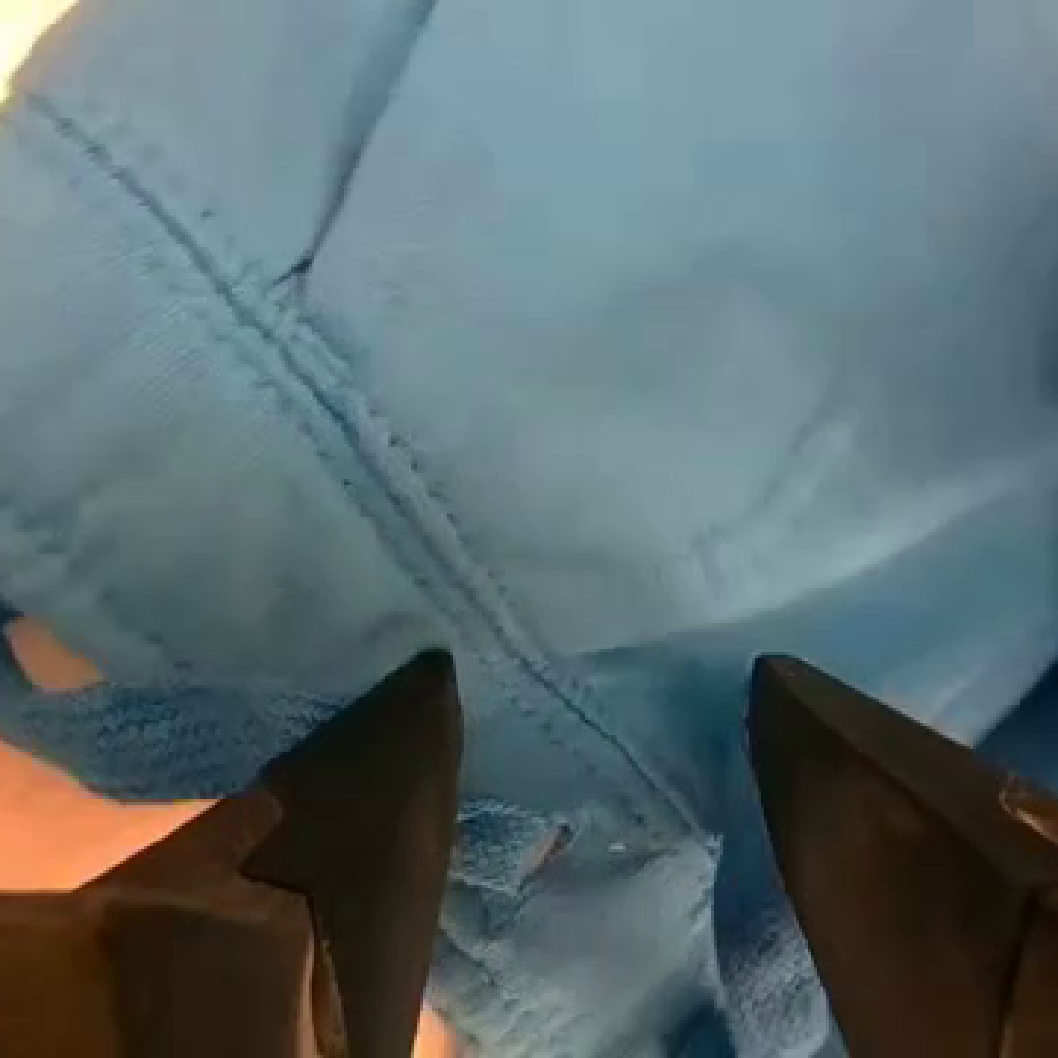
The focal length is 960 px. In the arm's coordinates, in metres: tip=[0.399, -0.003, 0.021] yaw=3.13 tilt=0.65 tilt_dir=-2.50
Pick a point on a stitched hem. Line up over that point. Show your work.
Stitched hem: pixel (445, 633)
Spot straight below the gripper: (587, 703)
Offset right in the picture: about -0.017 m
Offset up in the picture: about 0.009 m
Picture right, in the arm's axes = (cos(yaw), sin(yaw)) = (cos(3.13), sin(3.13)) = (-1.000, 0.012)
Picture up, in the arm's axes = (-sin(yaw), cos(yaw)) = (-0.012, -1.000)
Move = offset right * picture right + offset up * picture up = -0.017 * (-1.000, 0.012) + 0.009 * (-0.012, -1.000) = (0.017, -0.009) m
New position = tip + move = (0.399, -0.003) + (0.017, -0.009) = (0.416, -0.012) m
Length of the move = sqrt(0.017^2 + (-0.009)^2) = 0.019 m
Lined up to begin with (within 0.02 m)? 0.019 < 0.02, so yes
